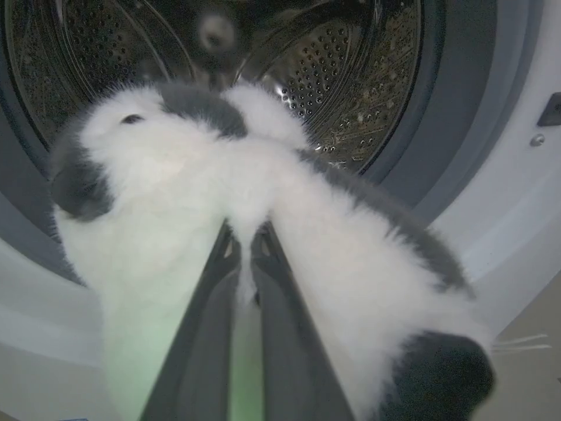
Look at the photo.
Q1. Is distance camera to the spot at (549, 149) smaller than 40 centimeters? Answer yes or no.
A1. Yes

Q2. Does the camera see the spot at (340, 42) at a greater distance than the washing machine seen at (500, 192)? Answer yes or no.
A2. Yes

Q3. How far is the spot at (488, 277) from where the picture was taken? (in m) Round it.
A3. 0.26

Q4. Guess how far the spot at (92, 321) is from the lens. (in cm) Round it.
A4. 24

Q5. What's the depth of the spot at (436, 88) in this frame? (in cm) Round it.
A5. 20

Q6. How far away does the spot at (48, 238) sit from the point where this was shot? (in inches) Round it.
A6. 7

